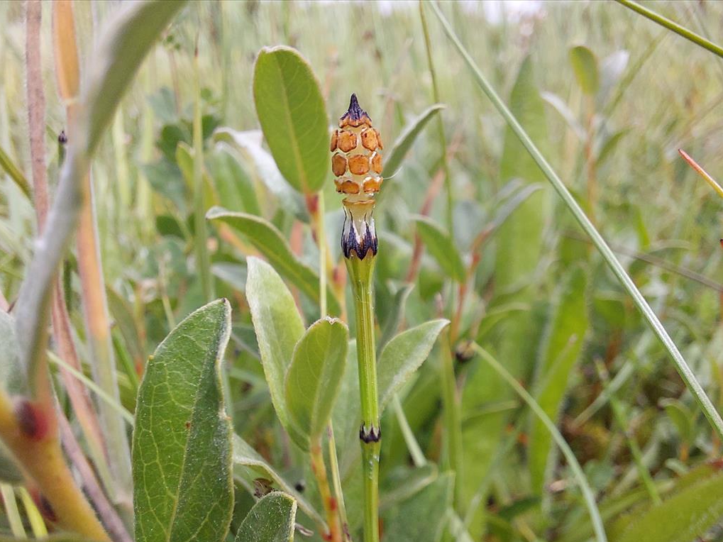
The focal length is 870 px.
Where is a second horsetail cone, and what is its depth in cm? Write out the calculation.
Location: (357, 179)
Opposite edges: (353, 93), (360, 259)
Apparent span = sqrt((360 - 353)^2 + (259 - 93)^2) = 166 px
Actual span ≈ 1.5 cm
Depth = focal length * actual span / apparent span = 870 * 1.5 / 166 = 7.9 cm
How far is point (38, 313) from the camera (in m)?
0.068
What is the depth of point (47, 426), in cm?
7.6
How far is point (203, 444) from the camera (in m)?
0.086
